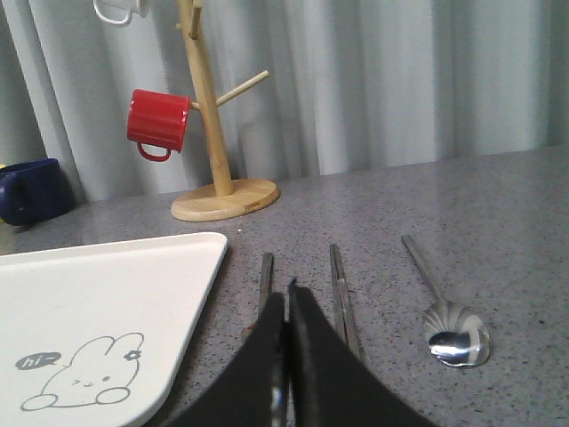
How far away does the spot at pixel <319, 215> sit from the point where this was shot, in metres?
Roughly 0.512 metres from the viewpoint.
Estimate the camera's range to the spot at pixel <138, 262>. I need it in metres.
0.450 metres or so.
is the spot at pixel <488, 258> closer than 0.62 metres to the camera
Yes
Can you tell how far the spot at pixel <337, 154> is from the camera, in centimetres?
Approximately 67.3 centimetres.
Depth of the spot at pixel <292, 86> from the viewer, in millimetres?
I'd estimate 664 millimetres.
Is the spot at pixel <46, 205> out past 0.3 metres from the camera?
Yes
